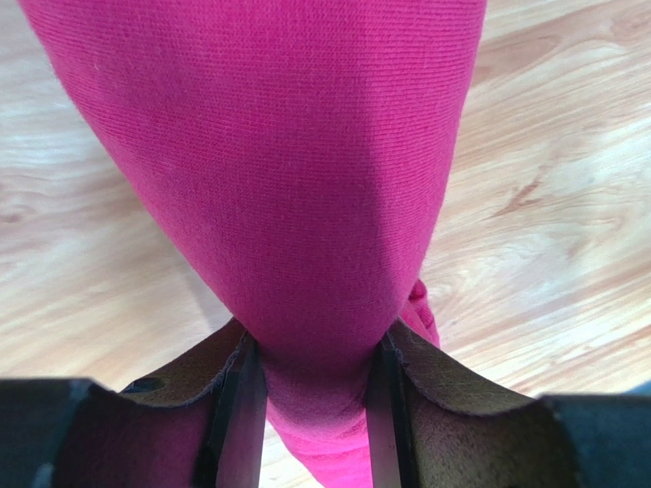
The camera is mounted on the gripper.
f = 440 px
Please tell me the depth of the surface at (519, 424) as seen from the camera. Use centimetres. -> 4.0 centimetres
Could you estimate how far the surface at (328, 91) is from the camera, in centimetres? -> 7.0 centimetres
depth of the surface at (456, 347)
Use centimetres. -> 23.2 centimetres
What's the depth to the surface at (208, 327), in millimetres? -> 177 millimetres
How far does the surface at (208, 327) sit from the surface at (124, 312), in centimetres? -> 3.2 centimetres
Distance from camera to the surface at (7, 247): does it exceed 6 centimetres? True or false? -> true
